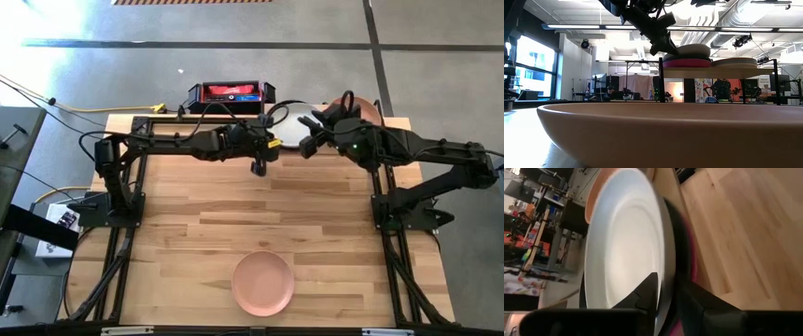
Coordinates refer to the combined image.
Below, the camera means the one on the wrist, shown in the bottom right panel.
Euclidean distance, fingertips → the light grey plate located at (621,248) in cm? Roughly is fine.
around 11cm
